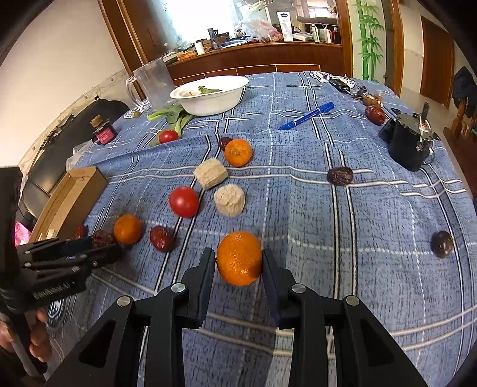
If I push the blue pen located at <325, 108> from its left side, will it move toward the centre or away from the centre of the photo?
Answer:
away from the centre
If tape were laid horizontally from the left edge of the picture, which would it reach using less tape, the blue pen located at <325, 108> or the orange located at <239, 251>?
Answer:
the orange
In the OpenGL convention, where the camera looks down the negative z axis, which object has the more negative z value, the blue pen located at <325, 108> or the tomato located at <182, 199>?
Answer:
the blue pen
If an editor dragged the two together until they overlapped, respecting occlusion by depth, which of the blue pen located at <325, 108> or the tomato located at <182, 199> would get covered?
Answer:
the blue pen
With y measured downward from the top of the image, whose center has the higher y number, the blue pen located at <325, 108> or the orange located at <239, 251>?
Answer:
the orange
